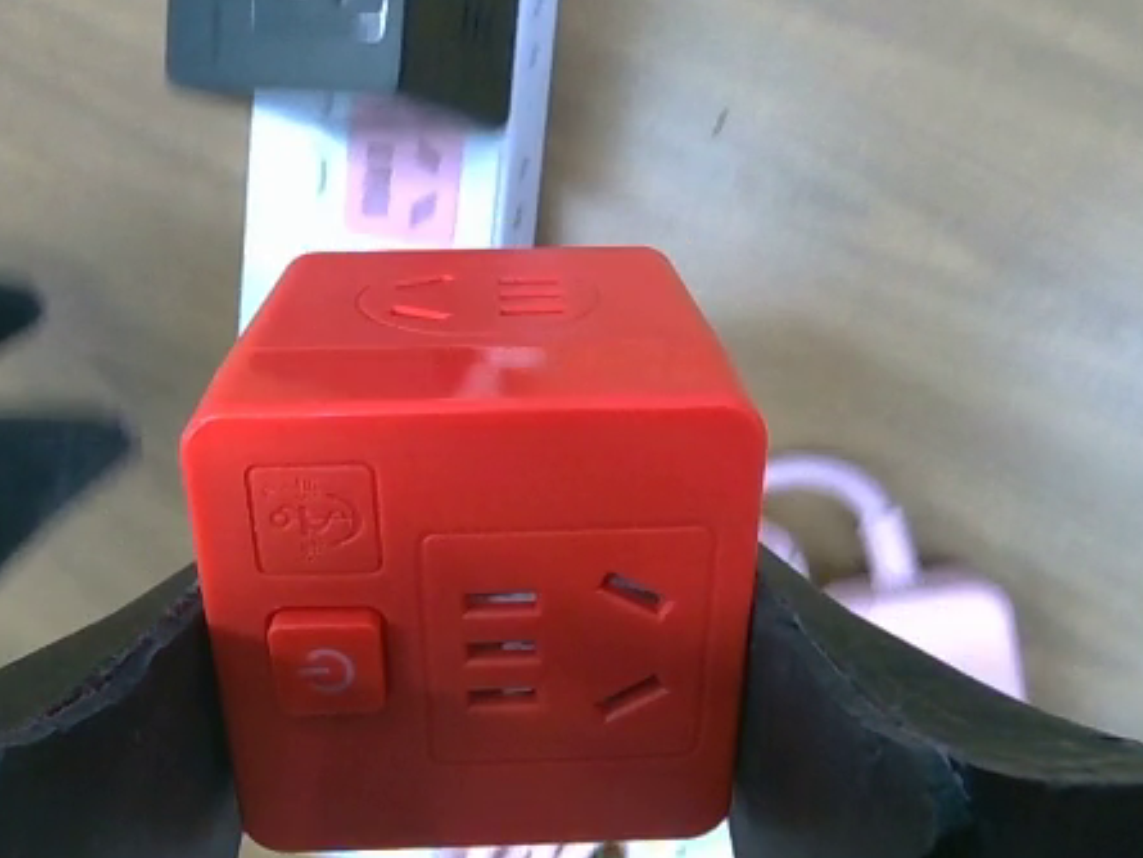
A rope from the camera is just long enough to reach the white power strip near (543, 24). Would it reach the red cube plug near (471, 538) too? Yes
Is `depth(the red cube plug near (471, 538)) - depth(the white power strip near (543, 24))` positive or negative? Negative
